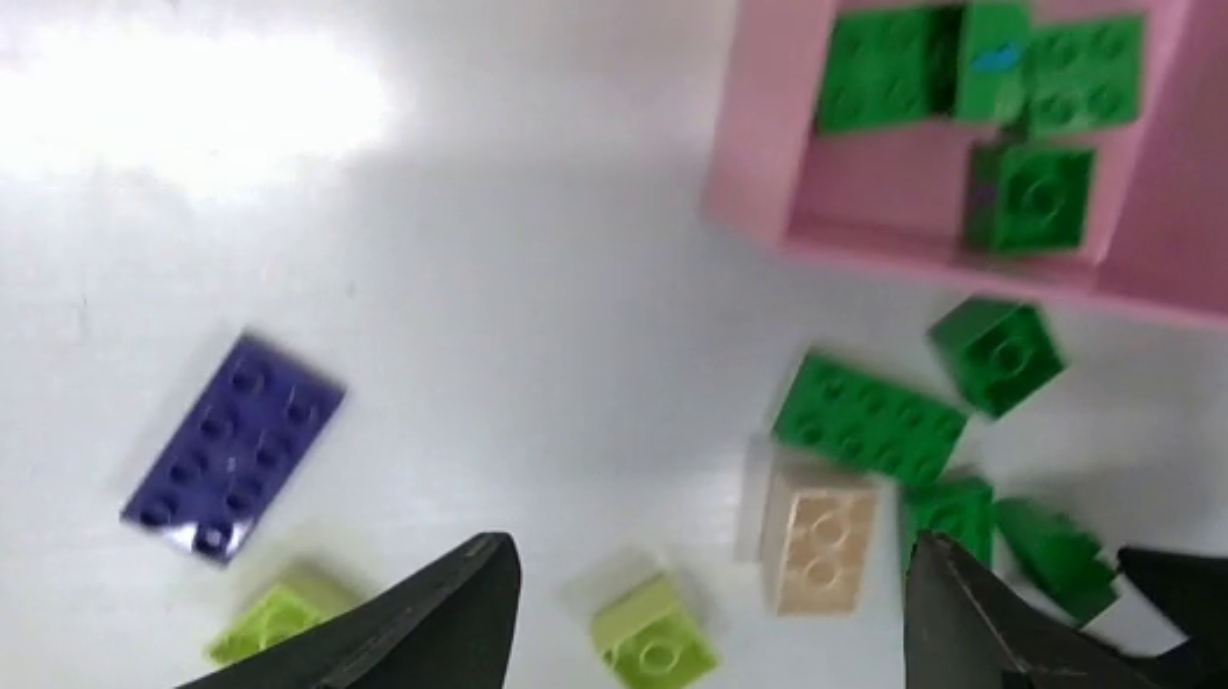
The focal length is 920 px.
What gripper opening do I need for the green brick at pixel column 1028, row 190, in inches? Digits only.
Answer:
1.4
What gripper opening do I need for the dark green lego at pixel column 1058, row 554, in inches? Digits only.
Answer:
1.1
How far away does the purple brick at pixel column 264, row 407 sit from the point where this was shot, in inches? Digits only.
Answer:
10.0
